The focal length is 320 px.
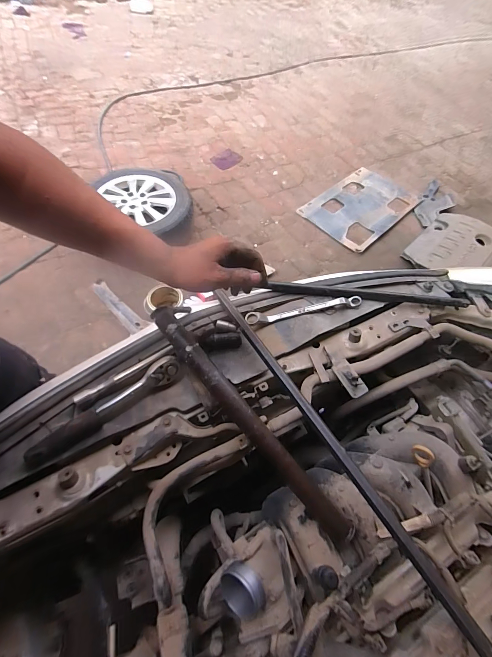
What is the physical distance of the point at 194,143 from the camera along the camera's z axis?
2316 millimetres

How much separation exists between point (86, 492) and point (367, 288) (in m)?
0.59

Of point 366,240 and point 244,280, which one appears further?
point 366,240

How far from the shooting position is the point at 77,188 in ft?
1.21

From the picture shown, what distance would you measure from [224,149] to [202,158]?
0.19m

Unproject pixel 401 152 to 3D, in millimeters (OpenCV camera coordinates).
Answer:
(1132, -1282, 2356)

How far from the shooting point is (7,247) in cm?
170.8

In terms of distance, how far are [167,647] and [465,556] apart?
0.43m

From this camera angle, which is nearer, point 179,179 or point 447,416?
point 447,416

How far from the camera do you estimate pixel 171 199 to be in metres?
1.71

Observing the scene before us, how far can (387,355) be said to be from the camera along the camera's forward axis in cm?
60.0

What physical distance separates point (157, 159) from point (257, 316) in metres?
2.07

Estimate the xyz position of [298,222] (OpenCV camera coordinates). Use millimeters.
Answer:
(314, -637, 1941)

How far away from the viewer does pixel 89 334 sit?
147.6 centimetres

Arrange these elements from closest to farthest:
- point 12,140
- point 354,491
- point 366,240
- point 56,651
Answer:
point 12,140 < point 354,491 < point 56,651 < point 366,240

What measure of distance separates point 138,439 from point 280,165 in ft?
7.25

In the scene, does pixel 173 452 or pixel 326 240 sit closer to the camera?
pixel 173 452

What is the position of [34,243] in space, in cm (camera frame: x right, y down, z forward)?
(-112.7, -45.4, 170.5)

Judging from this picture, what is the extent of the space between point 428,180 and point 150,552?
100.22 inches

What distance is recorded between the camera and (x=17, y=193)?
1.123 feet

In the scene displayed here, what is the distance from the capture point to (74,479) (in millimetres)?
455

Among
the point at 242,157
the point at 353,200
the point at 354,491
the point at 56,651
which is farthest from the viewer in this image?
the point at 242,157

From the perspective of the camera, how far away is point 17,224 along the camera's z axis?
37.6 centimetres
